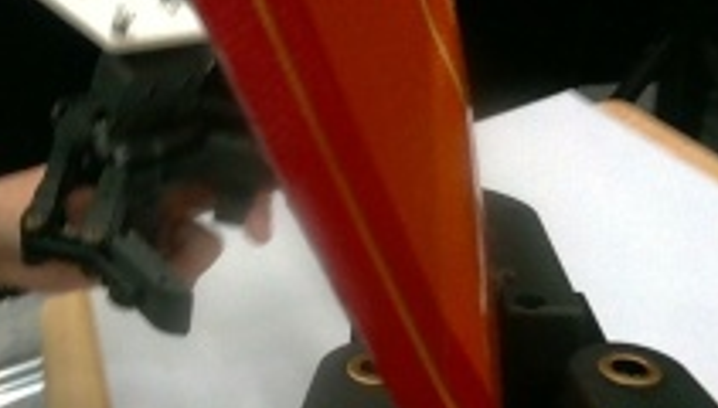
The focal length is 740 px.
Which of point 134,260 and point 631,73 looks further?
point 631,73

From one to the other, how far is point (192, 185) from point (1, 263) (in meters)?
0.112

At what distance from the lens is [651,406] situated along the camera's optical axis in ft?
0.210

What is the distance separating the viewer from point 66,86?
1192mm

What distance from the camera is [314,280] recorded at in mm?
573

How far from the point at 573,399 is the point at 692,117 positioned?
176.3cm

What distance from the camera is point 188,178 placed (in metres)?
0.352

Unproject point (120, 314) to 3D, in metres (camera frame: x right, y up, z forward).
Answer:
(-0.183, -0.086, 0.576)

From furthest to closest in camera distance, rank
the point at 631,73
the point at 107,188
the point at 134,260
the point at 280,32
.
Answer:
the point at 631,73
the point at 107,188
the point at 134,260
the point at 280,32

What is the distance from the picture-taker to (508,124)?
0.720 meters

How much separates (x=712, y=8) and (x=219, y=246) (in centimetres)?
148.1

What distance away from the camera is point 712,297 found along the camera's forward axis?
493 millimetres

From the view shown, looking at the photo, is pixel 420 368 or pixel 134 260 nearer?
pixel 420 368

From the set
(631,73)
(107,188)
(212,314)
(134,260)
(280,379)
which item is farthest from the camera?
(631,73)

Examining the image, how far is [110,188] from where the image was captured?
0.304 metres

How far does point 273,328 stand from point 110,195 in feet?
0.841

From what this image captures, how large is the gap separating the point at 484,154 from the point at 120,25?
1.453ft

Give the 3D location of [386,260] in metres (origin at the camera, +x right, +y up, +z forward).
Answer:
(0.002, -0.004, 0.053)

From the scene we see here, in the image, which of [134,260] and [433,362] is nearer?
[433,362]

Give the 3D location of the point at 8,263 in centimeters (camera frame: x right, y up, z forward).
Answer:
(-17.8, -3.0, 38.2)

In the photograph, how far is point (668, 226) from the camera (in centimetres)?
56.2

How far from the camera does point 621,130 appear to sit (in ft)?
2.242

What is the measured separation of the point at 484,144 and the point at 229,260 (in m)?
0.261
